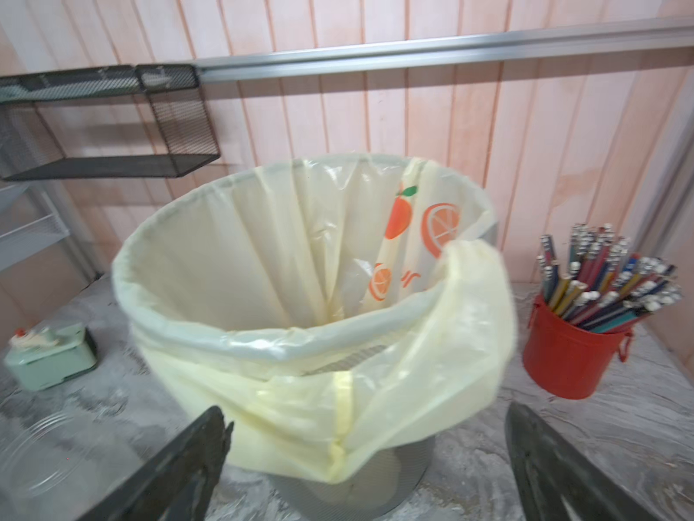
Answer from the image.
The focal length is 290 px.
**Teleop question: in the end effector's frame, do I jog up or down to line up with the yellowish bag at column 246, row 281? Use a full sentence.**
In the end effector's frame, the vertical direction toward the yellowish bag at column 246, row 281 is down.

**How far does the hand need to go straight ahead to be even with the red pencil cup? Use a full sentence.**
In the gripper's forward direction, the gap from the tips to the red pencil cup measures 0.210 meters.

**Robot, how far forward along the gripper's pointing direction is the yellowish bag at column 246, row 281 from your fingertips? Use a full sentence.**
The axial distance from the jaws to the yellowish bag is 0.184 meters.

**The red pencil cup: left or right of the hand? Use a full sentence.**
Measured against the claw, the red pencil cup lies right.

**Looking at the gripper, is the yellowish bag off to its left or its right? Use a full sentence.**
In this image, the yellowish bag sits on the gripper's left.

